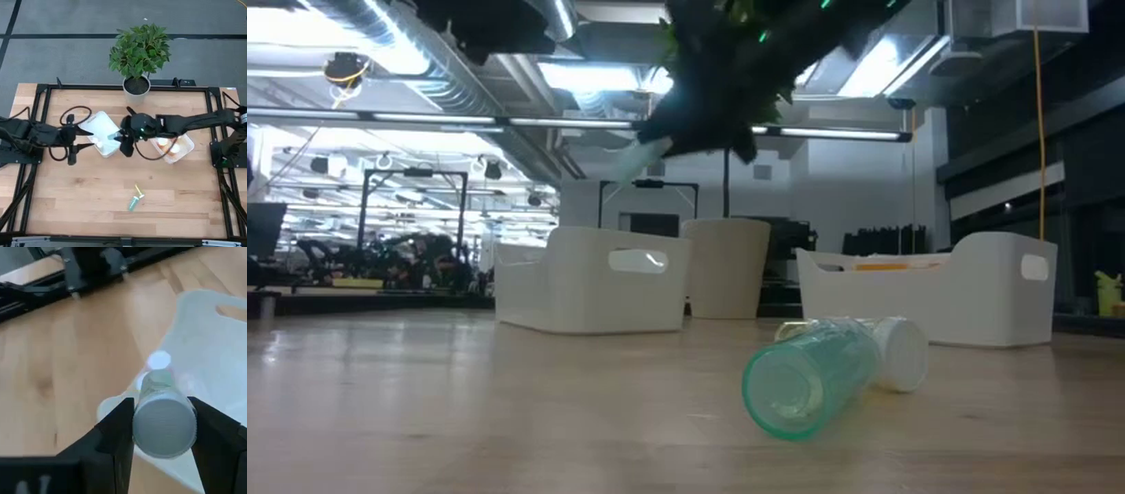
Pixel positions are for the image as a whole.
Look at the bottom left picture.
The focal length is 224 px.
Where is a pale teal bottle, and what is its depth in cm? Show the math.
Location: (162, 421)
Endpoints: (134, 414), (195, 414)
Size in pixels = 195 - 134 = 61 px
Real size ≈ 2.3 cm
Depth = focal length × real size / size in pixels = 224 × 2.3 / 61 = 8.4 cm
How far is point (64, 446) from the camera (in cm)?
28.6
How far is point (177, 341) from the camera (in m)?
0.314
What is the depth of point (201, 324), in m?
0.301
